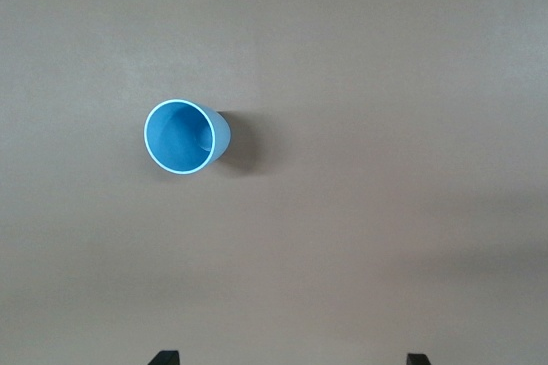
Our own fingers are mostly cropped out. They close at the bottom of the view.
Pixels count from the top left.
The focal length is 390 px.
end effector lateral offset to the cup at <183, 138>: left by 6.5 in
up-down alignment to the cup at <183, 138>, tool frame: up by 5.0 in
